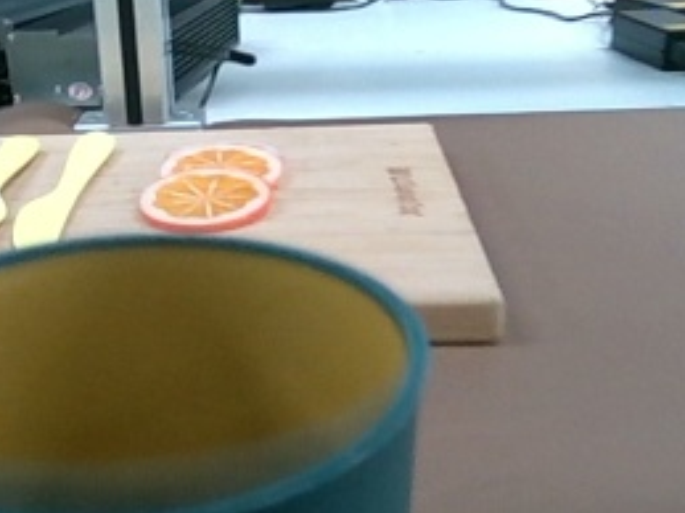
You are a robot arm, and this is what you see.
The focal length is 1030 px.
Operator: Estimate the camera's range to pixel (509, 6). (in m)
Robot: Looks like 1.091 m.
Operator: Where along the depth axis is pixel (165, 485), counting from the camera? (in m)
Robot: Depth: 0.169 m.
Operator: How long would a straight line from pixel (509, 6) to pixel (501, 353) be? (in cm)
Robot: My estimate is 80.5 cm.
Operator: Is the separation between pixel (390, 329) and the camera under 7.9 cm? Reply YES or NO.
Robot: NO.
